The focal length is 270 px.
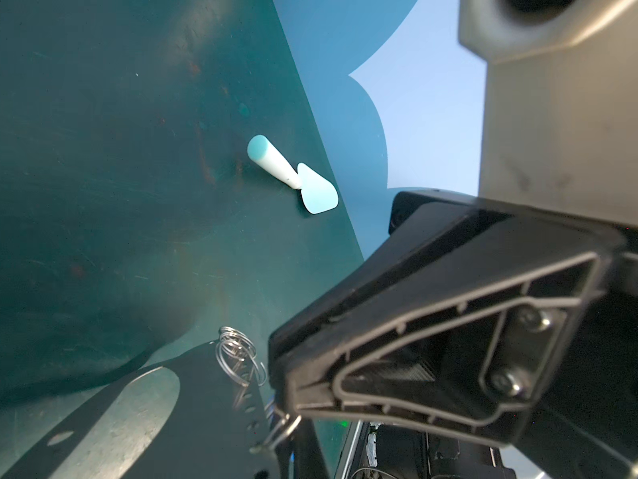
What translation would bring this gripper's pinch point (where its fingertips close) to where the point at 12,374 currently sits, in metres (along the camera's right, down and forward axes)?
(-0.122, -0.006, 0.008)

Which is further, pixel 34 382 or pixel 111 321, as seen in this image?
pixel 111 321

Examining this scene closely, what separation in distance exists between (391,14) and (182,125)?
1.438ft

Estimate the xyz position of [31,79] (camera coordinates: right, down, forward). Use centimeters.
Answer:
(-15.9, -8.3, 13.8)

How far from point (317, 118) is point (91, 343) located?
530mm

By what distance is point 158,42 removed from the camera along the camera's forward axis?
0.753 ft

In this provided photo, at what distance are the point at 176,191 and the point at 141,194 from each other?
29 mm

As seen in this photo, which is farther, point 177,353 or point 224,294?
point 224,294

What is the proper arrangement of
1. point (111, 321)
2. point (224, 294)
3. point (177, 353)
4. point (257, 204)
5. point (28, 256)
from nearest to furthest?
point (28, 256) → point (111, 321) → point (177, 353) → point (224, 294) → point (257, 204)

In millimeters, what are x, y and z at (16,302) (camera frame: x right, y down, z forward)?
(-138, 26, 105)

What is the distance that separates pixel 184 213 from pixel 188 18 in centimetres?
20.2

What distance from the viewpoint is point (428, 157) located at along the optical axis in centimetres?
53.1

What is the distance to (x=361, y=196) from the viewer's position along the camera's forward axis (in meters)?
0.580

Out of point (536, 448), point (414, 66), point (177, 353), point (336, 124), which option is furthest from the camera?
point (336, 124)

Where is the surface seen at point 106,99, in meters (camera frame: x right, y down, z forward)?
(-0.143, -0.088, 0.173)

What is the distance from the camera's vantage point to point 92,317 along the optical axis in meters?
0.129

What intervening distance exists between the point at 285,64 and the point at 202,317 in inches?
16.91

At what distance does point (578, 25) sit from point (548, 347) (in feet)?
0.216

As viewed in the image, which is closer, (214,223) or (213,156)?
(214,223)

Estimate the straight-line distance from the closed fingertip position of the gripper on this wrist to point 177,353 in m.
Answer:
0.113

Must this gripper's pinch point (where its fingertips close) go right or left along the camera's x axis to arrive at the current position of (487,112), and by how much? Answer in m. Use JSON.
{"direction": "right", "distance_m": 0.064}

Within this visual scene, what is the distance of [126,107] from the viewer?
184 millimetres

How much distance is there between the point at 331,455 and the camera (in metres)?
0.283

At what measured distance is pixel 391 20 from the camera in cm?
49.7

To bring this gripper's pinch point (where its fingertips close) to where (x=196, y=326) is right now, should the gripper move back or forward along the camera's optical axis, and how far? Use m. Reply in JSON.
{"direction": "forward", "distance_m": 0.093}

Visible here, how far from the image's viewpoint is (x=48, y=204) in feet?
0.418

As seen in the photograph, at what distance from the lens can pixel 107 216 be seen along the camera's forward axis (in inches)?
5.94
